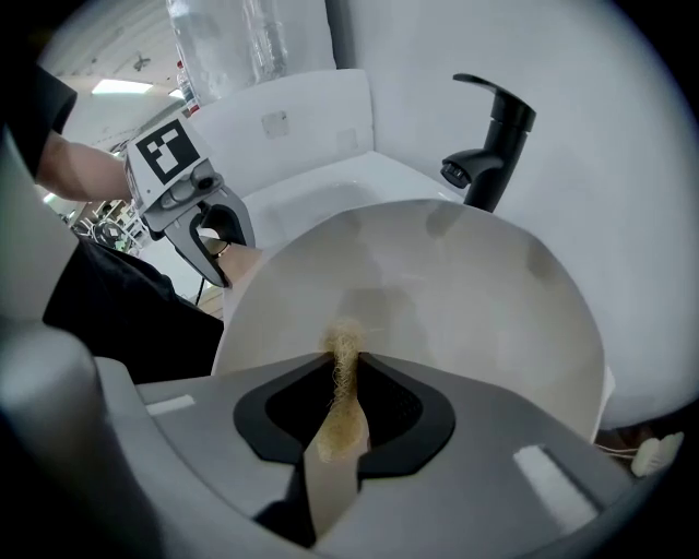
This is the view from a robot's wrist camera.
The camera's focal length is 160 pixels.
Is it the spot at (264, 218) or the spot at (246, 233) that's farther from the camera?

the spot at (264, 218)

What's the distance from my viewpoint to the spot at (405, 137)?

11.9 inches

What's the range from the camera to the spot at (328, 177)?

13.6 inches

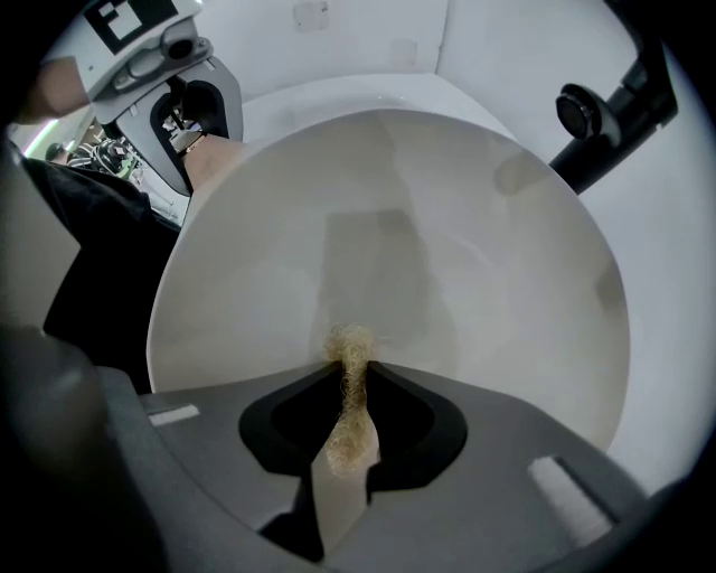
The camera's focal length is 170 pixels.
What's the distance from my viewpoint to the spot at (206, 219)?

4.0 inches

What's the range from the camera to the spot at (304, 347)?

4.7 inches

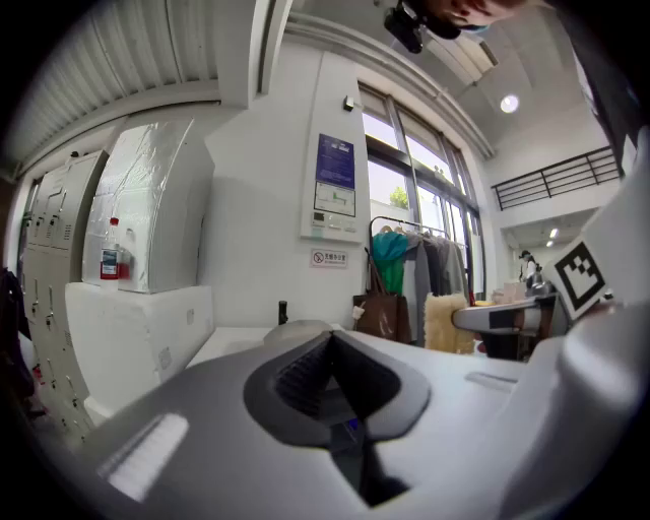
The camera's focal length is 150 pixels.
What's the distance from my viewpoint to the spot at (451, 165)?

98.2 inches

What's the range from the camera to the spot at (387, 212)?

61.7 inches

